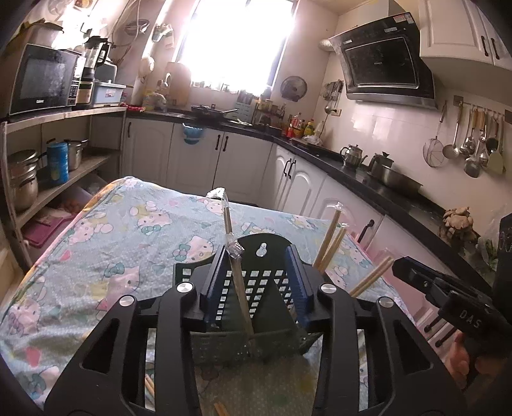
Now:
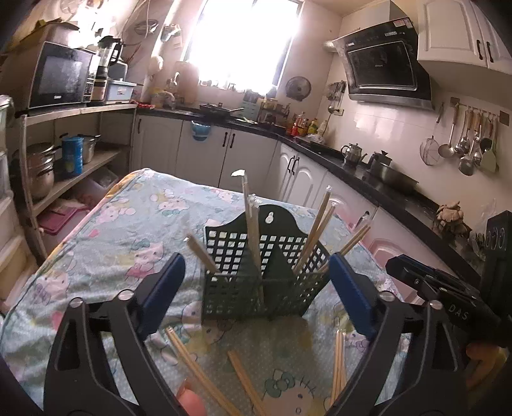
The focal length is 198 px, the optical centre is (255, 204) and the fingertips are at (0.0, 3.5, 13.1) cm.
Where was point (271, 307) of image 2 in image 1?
[265, 352]
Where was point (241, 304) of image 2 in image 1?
[228, 354]
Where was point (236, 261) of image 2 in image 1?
[220, 300]
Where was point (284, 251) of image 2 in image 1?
[281, 285]
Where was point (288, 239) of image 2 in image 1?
[286, 273]
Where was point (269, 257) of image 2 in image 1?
[263, 294]
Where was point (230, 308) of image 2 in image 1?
[215, 357]
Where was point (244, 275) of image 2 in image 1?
[229, 322]
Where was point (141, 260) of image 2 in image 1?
[114, 291]
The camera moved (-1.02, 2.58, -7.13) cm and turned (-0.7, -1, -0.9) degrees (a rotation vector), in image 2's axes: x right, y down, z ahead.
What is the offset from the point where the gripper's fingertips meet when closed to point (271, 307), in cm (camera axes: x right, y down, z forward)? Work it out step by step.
In image 1: (265, 352)
Lens distortion: too large to triangulate
Estimated depth ≈ 26.1 cm
Right of the camera ≈ 2.3 cm
Down from the camera ≈ 15.2 cm
Offset = (right, down, depth) - fingertips = (2.3, 15.2, 26.1) - (0.0, 3.5, 13.1) = (2.3, 11.7, 13.0) cm
Between the fingers? no
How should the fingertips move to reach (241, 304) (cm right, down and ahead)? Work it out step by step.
In image 1: (228, 354)
Lens distortion: too large to triangulate
Estimated depth ≈ 23.9 cm
Right of the camera ≈ -1.9 cm
Down from the camera ≈ 13.4 cm
Offset = (right, down, depth) - fingertips = (-1.9, 13.4, 23.9) - (0.0, 3.5, 13.1) = (-1.9, 9.9, 10.8) cm
Between the fingers? no
